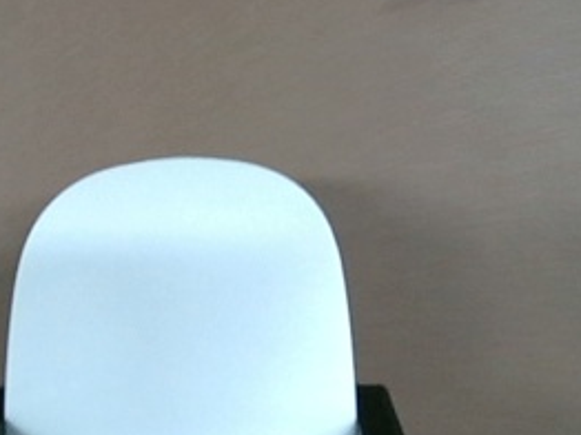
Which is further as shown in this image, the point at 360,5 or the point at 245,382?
the point at 360,5

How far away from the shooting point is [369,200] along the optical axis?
190 millimetres

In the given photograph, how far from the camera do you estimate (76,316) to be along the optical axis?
5.75 inches

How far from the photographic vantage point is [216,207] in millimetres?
154

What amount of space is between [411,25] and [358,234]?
0.048 meters

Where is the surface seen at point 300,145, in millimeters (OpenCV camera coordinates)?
(2, -16, 189)

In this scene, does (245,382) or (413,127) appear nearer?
(245,382)

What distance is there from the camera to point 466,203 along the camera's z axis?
191 mm

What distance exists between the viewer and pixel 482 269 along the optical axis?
0.192 metres

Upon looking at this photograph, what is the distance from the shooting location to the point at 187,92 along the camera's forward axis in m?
0.187

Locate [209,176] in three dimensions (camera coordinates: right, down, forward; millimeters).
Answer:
(-15, -8, 156)

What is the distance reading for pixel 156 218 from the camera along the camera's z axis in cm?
15.1

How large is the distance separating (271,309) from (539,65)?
3.40 inches

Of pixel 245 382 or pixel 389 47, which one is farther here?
pixel 389 47

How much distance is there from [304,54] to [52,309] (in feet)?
0.261

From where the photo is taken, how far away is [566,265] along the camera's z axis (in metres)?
0.193

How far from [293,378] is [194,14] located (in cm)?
8.3

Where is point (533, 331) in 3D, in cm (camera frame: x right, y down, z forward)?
(5.2, 2.4, 19.3)

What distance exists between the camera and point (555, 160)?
0.192 metres

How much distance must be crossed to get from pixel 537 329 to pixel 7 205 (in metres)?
0.118
